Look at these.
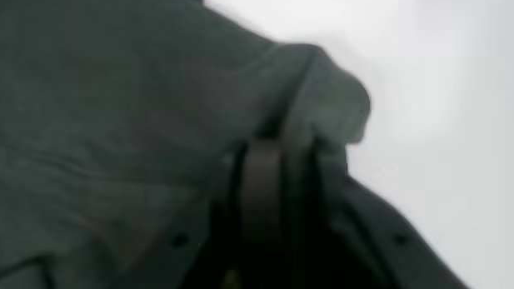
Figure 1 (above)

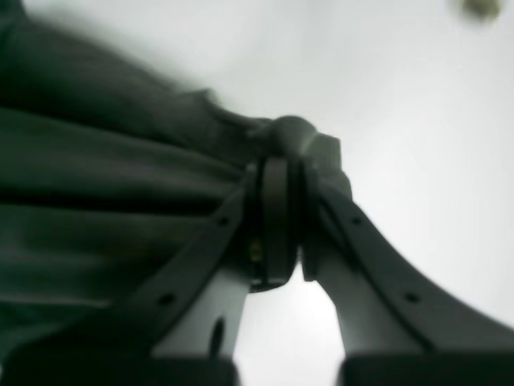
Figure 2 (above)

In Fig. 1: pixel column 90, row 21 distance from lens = 14.1 cm
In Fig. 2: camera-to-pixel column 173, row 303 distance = 5.9 cm
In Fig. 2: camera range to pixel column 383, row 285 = 5.9 cm
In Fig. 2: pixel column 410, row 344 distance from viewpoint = 4.8 cm
